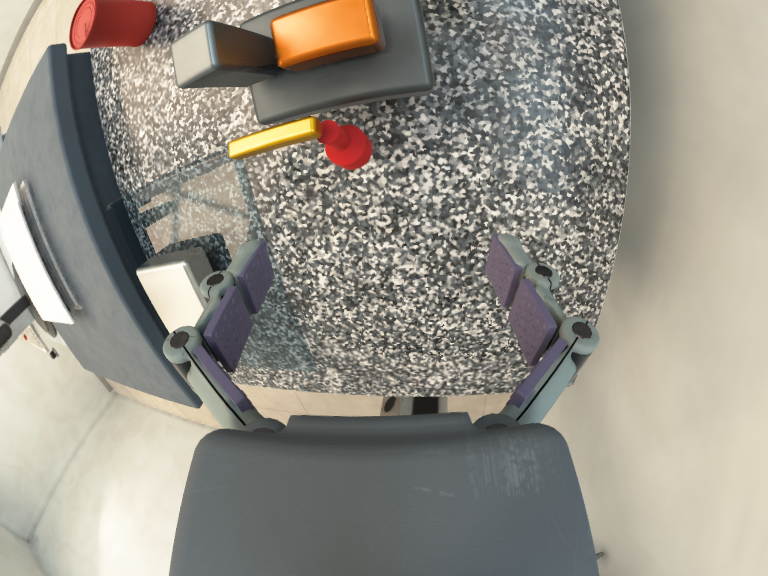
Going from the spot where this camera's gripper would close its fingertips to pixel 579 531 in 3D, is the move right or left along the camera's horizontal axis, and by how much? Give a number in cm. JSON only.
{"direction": "right", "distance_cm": 3.5}

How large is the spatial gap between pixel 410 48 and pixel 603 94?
0.682 feet

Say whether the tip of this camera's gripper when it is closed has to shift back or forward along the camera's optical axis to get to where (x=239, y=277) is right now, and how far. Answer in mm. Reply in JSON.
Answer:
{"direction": "back", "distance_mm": 28}

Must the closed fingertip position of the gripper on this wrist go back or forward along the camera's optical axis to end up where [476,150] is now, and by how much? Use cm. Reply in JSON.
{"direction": "forward", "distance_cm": 11.4}

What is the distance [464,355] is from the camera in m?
0.40

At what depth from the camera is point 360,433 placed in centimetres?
5.2

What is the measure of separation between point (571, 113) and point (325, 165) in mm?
253

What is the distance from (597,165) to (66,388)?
5.10 meters

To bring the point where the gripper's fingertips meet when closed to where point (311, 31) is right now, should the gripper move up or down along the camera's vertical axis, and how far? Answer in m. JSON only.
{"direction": "up", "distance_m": 0.120}

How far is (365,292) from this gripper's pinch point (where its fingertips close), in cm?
22.6

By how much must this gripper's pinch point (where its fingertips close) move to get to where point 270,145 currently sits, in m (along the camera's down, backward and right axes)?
(-0.063, -0.006, -0.061)

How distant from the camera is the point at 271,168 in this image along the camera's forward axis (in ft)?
0.95

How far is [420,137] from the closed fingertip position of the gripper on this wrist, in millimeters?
174

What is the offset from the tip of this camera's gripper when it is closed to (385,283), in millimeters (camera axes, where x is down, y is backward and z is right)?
(11, -212, 4)

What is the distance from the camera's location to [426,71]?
0.496 ft

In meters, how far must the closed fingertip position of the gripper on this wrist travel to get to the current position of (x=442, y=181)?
0.17

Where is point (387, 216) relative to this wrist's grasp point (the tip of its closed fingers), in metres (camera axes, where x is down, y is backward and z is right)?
(-0.058, -0.166, 0.006)

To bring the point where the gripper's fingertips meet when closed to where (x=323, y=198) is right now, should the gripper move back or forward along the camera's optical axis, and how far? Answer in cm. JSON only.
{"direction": "forward", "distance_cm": 16.4}

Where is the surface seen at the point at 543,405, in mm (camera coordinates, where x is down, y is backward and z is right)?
(33, -71, 45)

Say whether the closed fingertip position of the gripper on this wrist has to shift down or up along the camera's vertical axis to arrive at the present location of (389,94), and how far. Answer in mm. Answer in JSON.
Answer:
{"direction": "up", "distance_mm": 109}
